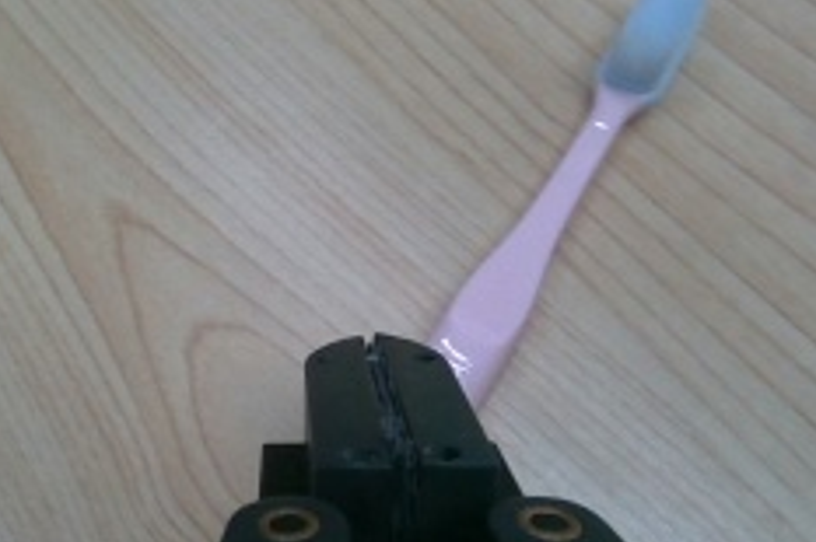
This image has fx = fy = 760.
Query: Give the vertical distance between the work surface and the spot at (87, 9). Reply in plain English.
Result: The spot at (87, 9) is 0.0in above the work surface.
